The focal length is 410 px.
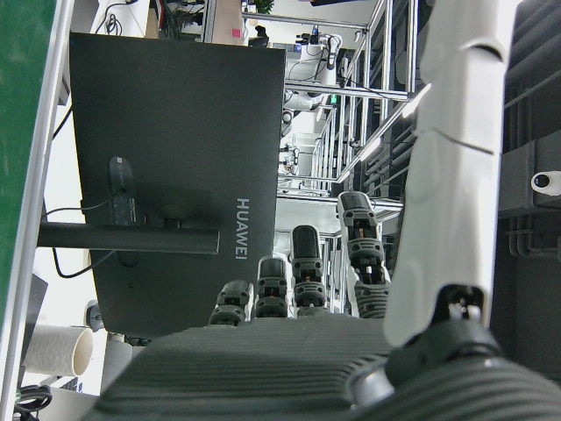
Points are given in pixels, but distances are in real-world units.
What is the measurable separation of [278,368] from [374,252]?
11.5cm

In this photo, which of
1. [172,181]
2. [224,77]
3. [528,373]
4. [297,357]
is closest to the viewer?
[528,373]

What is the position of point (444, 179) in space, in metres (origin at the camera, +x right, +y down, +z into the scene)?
(0.031, -0.006, 0.077)

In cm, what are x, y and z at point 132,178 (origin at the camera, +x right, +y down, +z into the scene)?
(-23.3, -5.5, 63.5)

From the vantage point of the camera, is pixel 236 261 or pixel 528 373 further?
pixel 236 261

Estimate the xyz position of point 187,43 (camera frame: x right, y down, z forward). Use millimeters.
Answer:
(-129, -232, 555)

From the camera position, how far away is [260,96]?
1.838 ft

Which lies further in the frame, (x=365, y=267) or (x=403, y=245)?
(x=365, y=267)

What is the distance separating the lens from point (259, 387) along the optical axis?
7.7 centimetres

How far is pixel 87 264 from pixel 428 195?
99.4cm

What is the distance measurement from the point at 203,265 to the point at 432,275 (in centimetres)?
62.5

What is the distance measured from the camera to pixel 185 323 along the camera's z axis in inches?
28.83

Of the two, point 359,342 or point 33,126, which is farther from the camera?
point 33,126

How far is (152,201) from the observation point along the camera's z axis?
0.644m

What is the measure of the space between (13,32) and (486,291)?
22.7cm

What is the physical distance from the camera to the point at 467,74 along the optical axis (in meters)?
0.079

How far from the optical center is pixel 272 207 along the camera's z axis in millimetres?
621

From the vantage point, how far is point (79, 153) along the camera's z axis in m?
0.633

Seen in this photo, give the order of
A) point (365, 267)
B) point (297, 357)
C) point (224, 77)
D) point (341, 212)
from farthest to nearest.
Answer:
1. point (224, 77)
2. point (341, 212)
3. point (365, 267)
4. point (297, 357)

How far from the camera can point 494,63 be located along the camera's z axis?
0.079m

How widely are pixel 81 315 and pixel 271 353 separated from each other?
3.197ft

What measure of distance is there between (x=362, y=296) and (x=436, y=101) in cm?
10.4

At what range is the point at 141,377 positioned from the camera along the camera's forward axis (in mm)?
80
